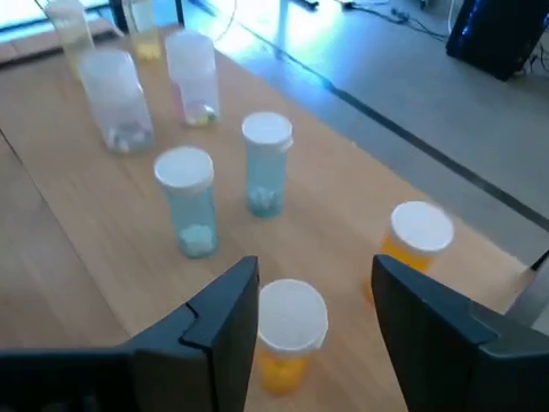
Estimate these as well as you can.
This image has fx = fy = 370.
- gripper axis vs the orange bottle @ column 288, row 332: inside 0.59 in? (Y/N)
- N.
